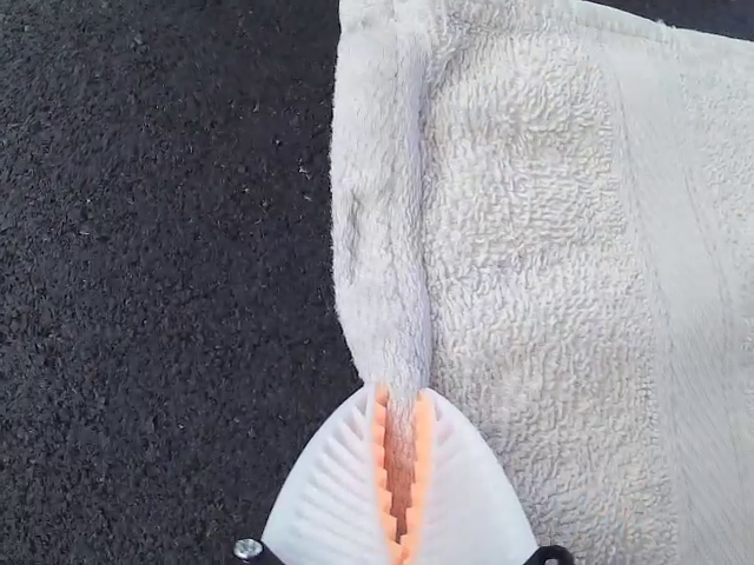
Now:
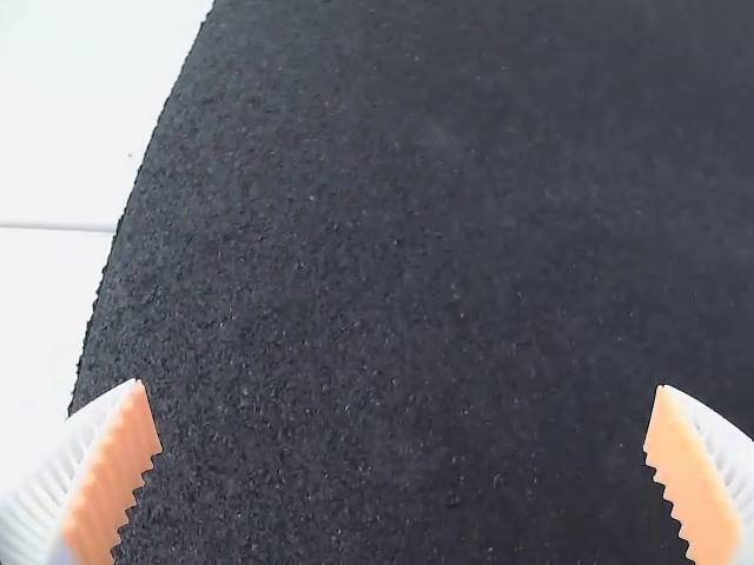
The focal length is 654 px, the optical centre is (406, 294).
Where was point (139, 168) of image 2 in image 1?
out of view
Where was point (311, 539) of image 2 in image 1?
out of view
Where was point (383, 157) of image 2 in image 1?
out of view
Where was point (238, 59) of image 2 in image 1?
out of view
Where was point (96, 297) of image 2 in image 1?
out of view
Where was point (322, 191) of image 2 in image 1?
out of view
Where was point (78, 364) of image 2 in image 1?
out of view
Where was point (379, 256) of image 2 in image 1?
out of view
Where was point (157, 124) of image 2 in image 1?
out of view
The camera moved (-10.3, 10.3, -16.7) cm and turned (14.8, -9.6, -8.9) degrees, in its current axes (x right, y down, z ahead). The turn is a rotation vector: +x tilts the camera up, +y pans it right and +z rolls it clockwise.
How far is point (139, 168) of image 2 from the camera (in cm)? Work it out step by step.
In image 1: out of view, so can't triangulate
Estimated depth ≈ 25.0 cm
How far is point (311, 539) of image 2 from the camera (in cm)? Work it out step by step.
In image 1: out of view, so can't triangulate
Estimated depth ≈ 18.3 cm
